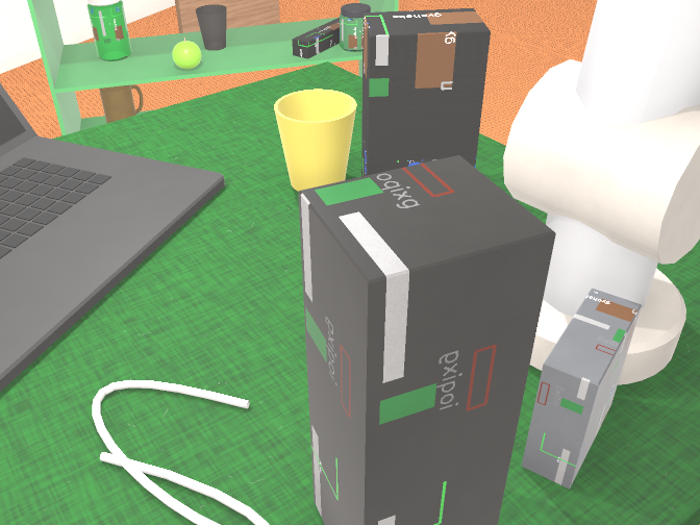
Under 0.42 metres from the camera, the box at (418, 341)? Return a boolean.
true

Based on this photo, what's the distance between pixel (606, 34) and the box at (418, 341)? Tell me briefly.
Straight-line distance, pixel (606, 34) to the box at (418, 341): 0.227 metres.

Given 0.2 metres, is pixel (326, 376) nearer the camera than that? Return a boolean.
false

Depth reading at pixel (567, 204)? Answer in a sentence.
Pixel (567, 204) is at a depth of 0.428 metres.

